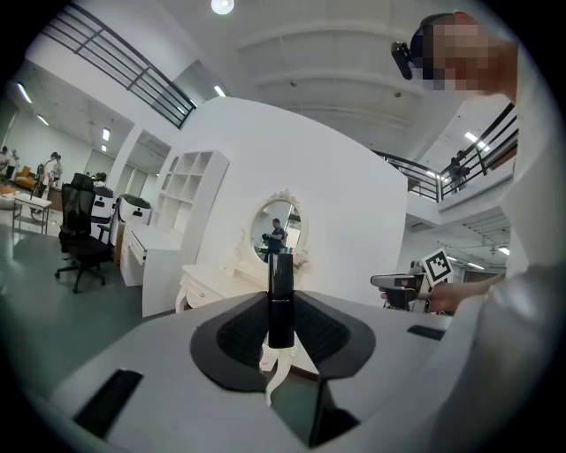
- Give the range difference of the spot at <335, 111> relative to the spot at <217, 196>. Use a full sentence.
- The spot at <335, 111> sits deeper in the scene than the spot at <217, 196>, by 7.7 feet.
- How far does the spot at <355, 214> sit from the makeup at <279, 297>? Use a full sentence.
- The 3D distance between the makeup at <279, 297> and the spot at <355, 214> comes to 3.6 feet.
- Work out how far the makeup at <279, 297> is from the camera's viewpoint. Use a full sentence.
- Along the camera's viewing axis, the makeup at <279, 297> is 0.4 feet out.
